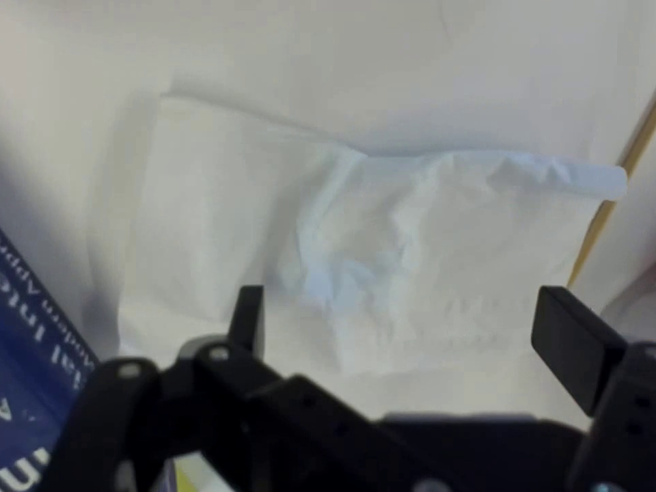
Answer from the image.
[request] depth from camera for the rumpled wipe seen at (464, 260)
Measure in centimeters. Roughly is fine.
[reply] Depth: 23 cm.
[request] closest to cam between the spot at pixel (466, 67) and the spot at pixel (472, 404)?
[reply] Looks like the spot at pixel (466, 67).
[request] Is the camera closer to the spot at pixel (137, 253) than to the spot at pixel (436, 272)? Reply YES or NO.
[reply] YES
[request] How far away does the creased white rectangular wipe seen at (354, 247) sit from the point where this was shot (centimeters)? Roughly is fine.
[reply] I'd say 21 cm.
